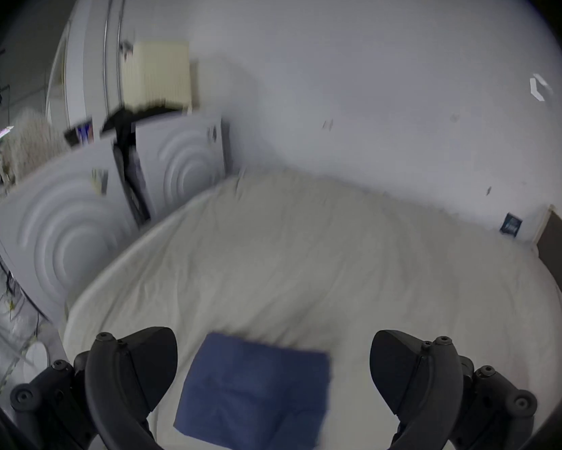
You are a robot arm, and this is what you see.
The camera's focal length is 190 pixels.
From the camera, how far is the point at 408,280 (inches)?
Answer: 16.0 inches.
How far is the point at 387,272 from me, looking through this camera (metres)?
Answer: 0.432 metres.
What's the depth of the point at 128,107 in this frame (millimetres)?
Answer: 692 millimetres.
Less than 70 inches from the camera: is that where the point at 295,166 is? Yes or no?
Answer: Yes.
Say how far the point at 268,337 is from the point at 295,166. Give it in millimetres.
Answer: 971 millimetres.
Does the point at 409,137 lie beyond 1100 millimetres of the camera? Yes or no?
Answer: No.
